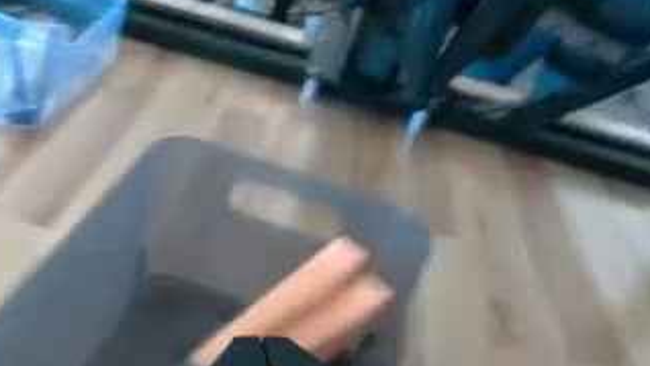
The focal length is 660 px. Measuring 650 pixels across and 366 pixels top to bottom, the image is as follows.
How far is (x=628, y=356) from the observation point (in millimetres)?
432

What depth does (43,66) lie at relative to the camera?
1.430 ft

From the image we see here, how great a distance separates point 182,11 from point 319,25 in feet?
0.500

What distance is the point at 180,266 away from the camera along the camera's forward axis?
35.1 centimetres

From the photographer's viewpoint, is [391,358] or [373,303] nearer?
[373,303]

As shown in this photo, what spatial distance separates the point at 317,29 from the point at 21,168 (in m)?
0.428

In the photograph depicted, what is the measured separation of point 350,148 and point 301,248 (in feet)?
0.814

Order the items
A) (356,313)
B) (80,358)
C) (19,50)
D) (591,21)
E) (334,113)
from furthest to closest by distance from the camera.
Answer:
1. (334,113)
2. (19,50)
3. (591,21)
4. (356,313)
5. (80,358)

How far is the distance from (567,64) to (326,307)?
19.9 centimetres

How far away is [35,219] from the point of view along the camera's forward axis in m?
0.365

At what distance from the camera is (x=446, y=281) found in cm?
44.5

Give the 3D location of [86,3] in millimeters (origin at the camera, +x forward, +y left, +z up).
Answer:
(599, 219, 166)

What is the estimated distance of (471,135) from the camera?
0.678 m

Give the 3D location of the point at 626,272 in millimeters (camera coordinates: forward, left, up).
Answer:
(531, -219, -68)

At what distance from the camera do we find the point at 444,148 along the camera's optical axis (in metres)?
0.639

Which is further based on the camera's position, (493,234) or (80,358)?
(493,234)

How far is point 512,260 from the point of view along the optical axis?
19.40 inches

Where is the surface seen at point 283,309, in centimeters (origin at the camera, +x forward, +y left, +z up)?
(29.4, 1.9, -5.7)

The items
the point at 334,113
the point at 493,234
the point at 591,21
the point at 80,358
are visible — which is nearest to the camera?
the point at 80,358

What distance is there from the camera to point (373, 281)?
32.5 cm

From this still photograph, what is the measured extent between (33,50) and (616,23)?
0.342 metres

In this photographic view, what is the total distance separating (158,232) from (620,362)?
0.949ft

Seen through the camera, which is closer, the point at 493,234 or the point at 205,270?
the point at 205,270
